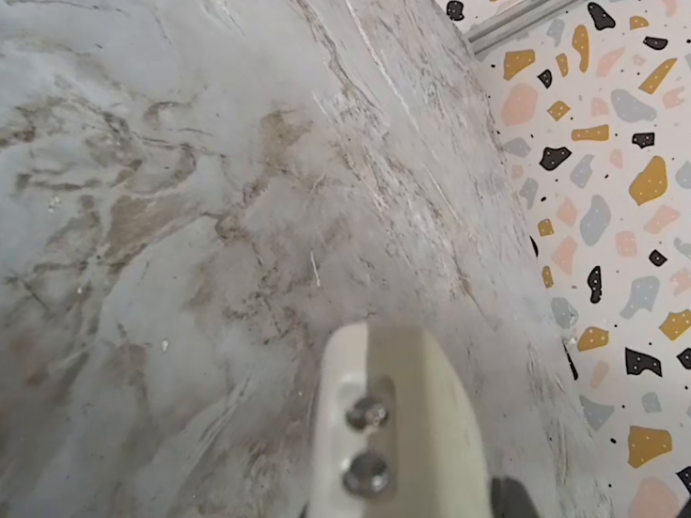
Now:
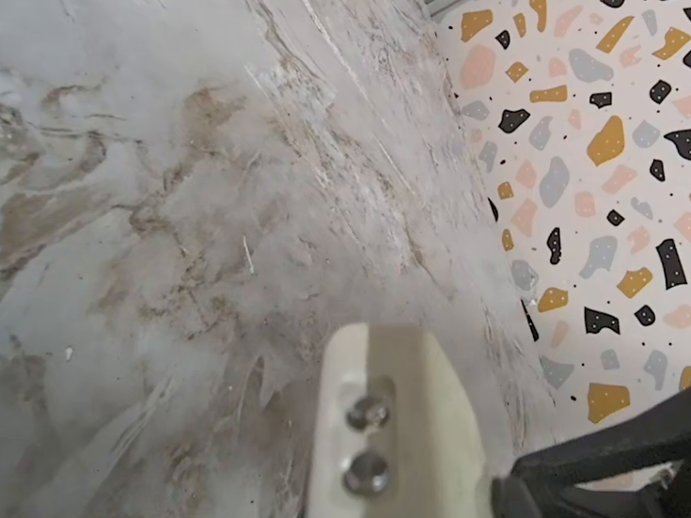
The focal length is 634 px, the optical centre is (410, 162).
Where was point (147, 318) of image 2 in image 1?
[229, 320]
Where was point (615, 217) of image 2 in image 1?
[657, 258]
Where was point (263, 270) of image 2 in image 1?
[328, 285]
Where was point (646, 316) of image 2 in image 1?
[689, 359]
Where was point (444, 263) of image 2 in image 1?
[489, 294]
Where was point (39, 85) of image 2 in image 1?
[142, 99]
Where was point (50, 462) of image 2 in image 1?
[149, 445]
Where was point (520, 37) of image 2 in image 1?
[562, 76]
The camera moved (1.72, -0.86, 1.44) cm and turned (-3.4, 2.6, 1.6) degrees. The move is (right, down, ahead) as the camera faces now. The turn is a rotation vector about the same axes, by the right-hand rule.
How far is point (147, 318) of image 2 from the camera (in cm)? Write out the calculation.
In image 1: (229, 320)
Lens distortion: small, but non-square pixels can throw off triangulation
Depth ≈ 24.3 cm
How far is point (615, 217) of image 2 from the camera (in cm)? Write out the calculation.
In image 1: (657, 258)
Lens distortion: small
Without the rotation = (657, 258) rotated by (3.4, -2.6, -1.6) degrees = (625, 212)
Shift in x = 625 − 615 = 10 px
Pixels from centre = 625 − 410 = 215 px
Depth = (focal length × move right − pixels from centre × move ahead) / shift = (634 × 1.72 − 215 × 1.44) / 10 = (1090.48 − 309.6) / 10 = 780.88 / 10 = 78.1 cm
